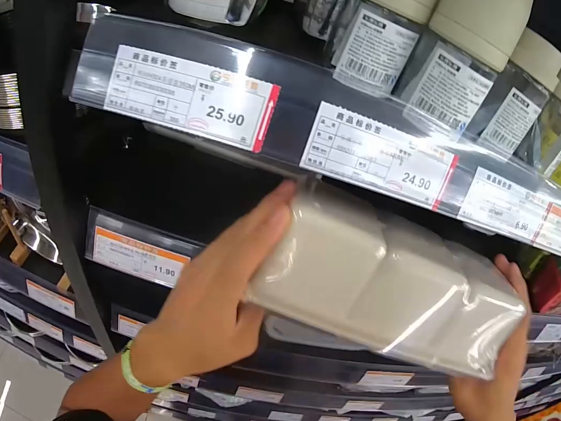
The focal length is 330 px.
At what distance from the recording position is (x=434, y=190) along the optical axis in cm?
19.0

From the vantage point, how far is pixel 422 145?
17.9cm

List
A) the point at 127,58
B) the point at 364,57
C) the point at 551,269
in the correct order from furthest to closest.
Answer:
the point at 551,269
the point at 364,57
the point at 127,58

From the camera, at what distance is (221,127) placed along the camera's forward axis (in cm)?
17.1

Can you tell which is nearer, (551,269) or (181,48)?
(181,48)

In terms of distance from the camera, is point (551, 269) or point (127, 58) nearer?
point (127, 58)

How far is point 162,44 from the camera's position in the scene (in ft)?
0.501

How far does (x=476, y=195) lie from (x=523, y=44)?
0.108 m

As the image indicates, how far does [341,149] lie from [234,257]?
0.087 metres

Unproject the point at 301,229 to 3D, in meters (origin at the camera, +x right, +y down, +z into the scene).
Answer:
(0.012, 0.011, 0.194)

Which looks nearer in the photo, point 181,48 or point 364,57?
point 181,48

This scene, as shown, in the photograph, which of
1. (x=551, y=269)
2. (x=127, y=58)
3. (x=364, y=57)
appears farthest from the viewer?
(x=551, y=269)

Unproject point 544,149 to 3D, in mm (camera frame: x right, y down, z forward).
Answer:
(240, -50, 220)

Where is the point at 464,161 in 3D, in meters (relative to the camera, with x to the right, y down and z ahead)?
(0.118, -0.029, 0.184)

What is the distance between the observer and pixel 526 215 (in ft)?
0.661

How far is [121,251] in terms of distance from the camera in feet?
0.908

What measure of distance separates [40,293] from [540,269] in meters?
0.794

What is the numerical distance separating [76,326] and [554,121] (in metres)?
0.779

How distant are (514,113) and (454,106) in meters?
0.052

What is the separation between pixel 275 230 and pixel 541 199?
0.683 feet

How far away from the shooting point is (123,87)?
0.519 ft

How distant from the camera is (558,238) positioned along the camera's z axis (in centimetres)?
21.3

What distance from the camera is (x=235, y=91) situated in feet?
0.539
